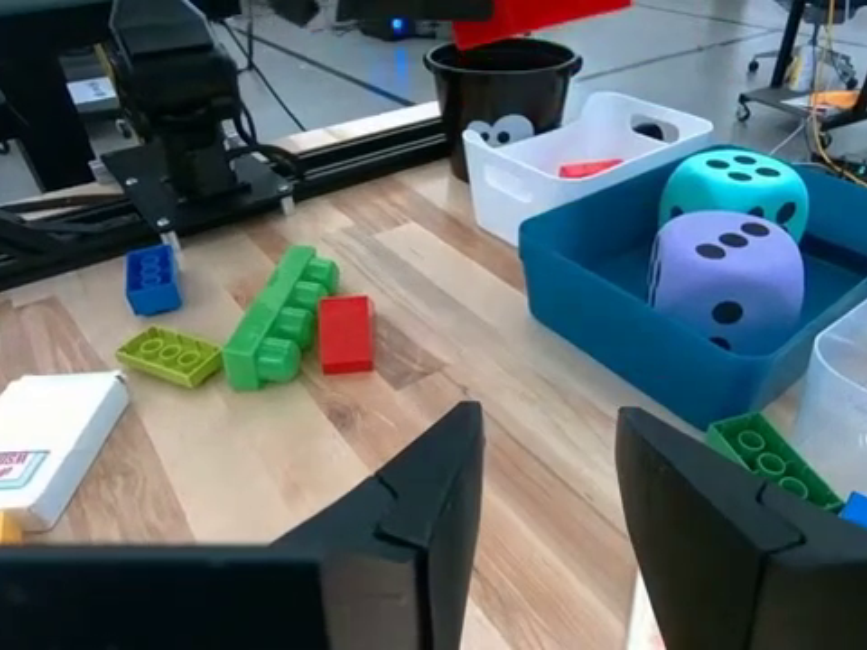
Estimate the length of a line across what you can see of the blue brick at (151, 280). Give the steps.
Actual size ≈ 3.7 cm
Opposite edges: (127, 285), (177, 276)
Apparent size = √((177 - 127)² + (285 - 276)²) = 51 px
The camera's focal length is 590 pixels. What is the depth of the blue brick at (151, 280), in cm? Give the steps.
Distance from the camera = focal length × actual size / apparent size = 590 × 3.7 / 51 = 42.8 cm
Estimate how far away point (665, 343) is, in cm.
32.5
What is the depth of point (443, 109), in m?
0.58
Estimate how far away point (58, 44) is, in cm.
66.9
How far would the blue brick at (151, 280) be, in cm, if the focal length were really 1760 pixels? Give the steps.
Distance from the camera = focal length × actual size / apparent size = 1760 × 3.7 / 51 = 127.7 cm
